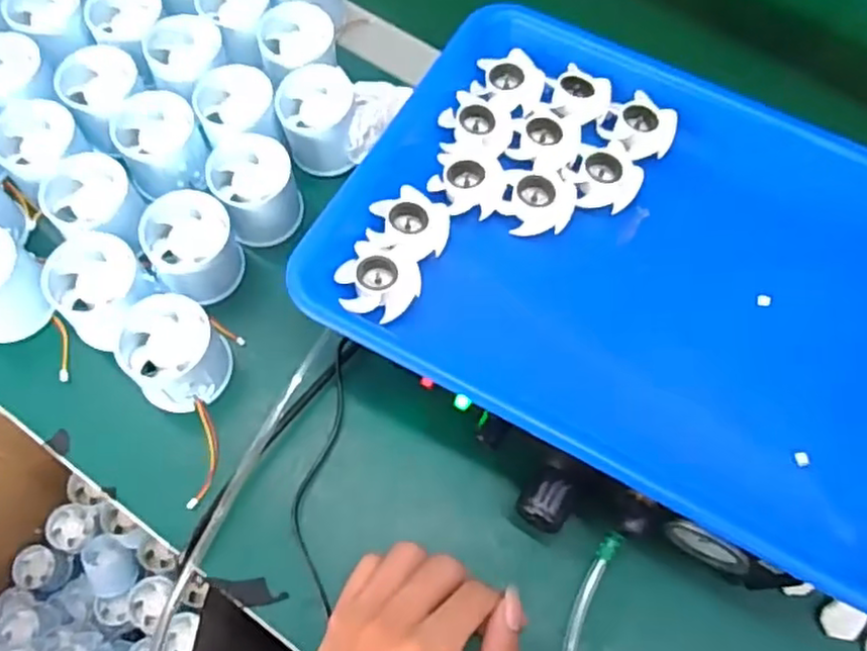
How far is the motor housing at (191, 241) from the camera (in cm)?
42.9
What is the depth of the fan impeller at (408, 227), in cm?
38.5
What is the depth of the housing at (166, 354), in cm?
40.1
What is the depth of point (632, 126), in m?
0.417
